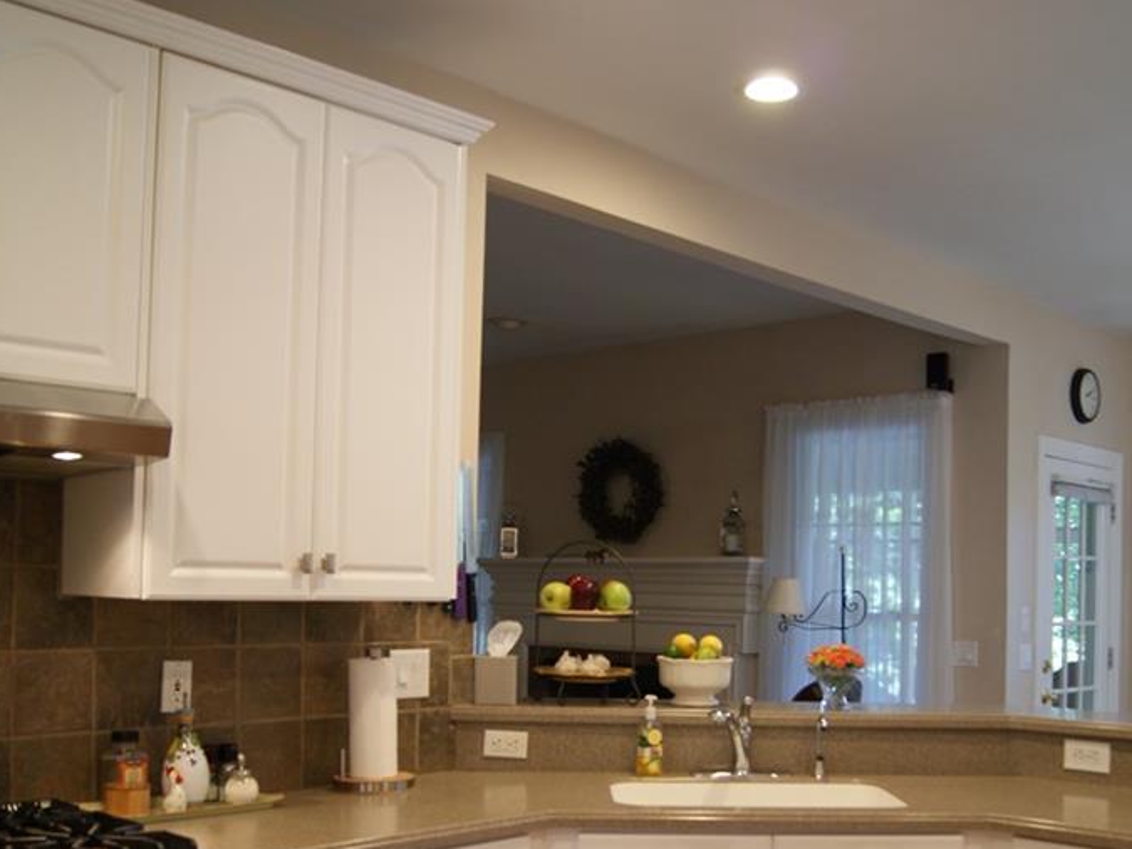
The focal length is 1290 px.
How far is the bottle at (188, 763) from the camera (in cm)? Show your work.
Opposite edges: (178, 715), (207, 801)
Real span: about 19.7 cm
Apparent span = sqrt((207 - 178)^2 + (801 - 715)^2) = 91 px
Distance from the camera = focal length * real span / apparent span = 1290 * 19.7 / 91 = 279.3 cm
